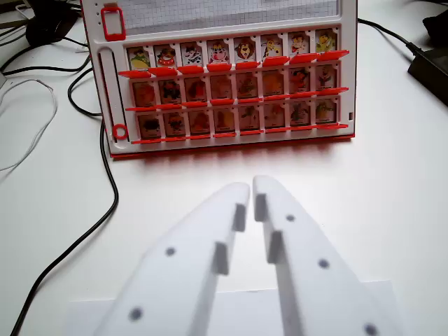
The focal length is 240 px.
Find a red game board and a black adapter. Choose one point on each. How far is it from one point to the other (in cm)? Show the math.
Red game board: at (227, 143), depth ≈ 30.4 cm
Black adapter: at (428, 59), depth ≈ 33.7 cm
Difference in the image plane ≈ 30.7 cm
Depth difference = 33.7 − 30.4 = 3.3 cm
Straight-line distance = √(difference in the image plane² + depth difference²) = √(30.7² + 3.3²) = 30.9 cm
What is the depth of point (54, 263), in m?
0.237
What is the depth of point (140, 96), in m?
0.294
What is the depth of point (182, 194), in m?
0.278
